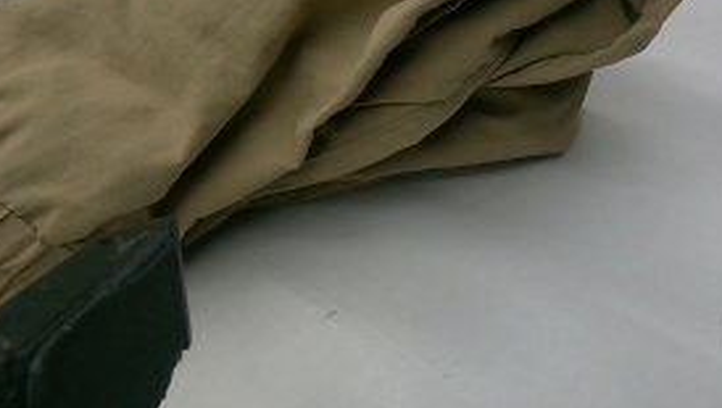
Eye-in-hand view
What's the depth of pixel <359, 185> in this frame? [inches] It's 9in away.
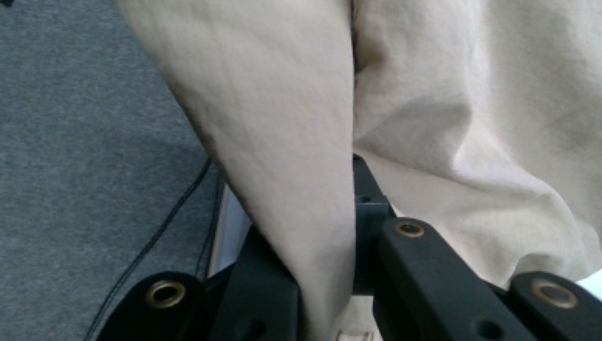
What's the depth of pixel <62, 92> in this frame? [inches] It's 31in away.
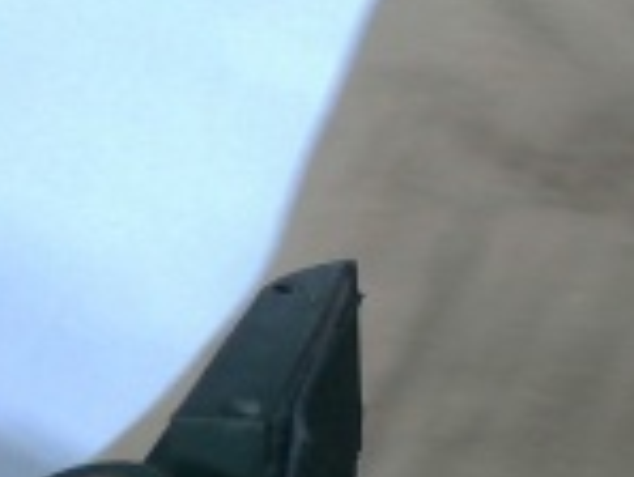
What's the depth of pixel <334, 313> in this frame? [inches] It's 4in away.
